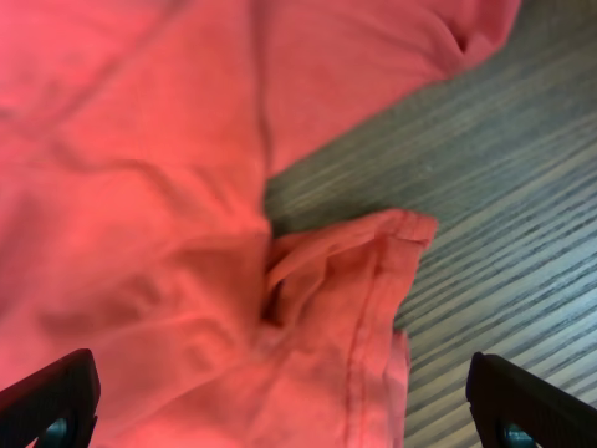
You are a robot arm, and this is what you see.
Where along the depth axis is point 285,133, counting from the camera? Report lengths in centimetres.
Somewhere near 16.9 centimetres.
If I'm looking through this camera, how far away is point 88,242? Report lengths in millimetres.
Estimated at 174 millimetres.
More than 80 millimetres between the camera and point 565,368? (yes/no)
yes
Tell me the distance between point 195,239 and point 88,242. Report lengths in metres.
I'd say 0.048 metres.
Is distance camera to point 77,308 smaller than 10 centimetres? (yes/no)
no
